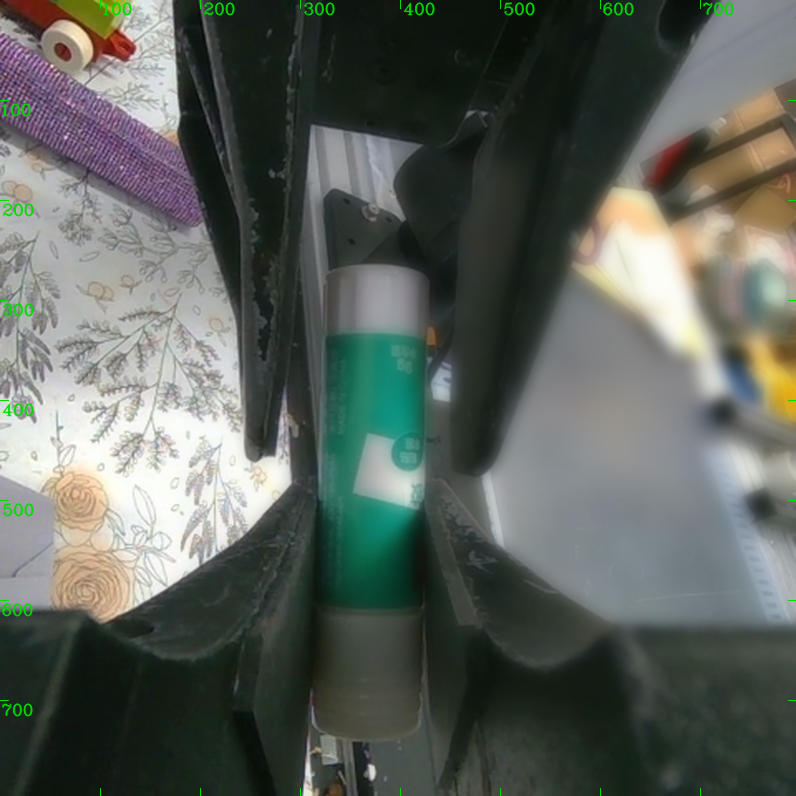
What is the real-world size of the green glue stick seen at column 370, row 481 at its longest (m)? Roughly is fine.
Approx. 0.08 meters
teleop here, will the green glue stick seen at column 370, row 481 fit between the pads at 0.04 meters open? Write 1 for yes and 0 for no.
1
